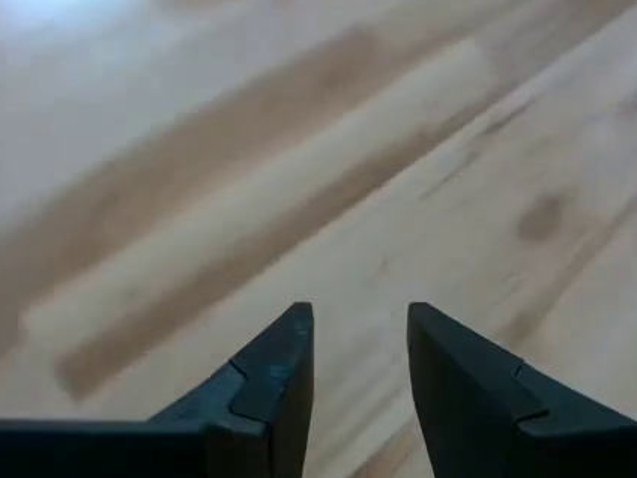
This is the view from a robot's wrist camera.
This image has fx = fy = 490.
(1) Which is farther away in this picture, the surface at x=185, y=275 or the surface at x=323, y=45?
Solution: the surface at x=323, y=45
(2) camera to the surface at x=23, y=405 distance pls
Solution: 0.182 metres
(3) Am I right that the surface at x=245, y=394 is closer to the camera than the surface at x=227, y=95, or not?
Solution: yes
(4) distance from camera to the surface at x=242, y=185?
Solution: 0.230 metres
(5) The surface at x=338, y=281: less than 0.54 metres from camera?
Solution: yes
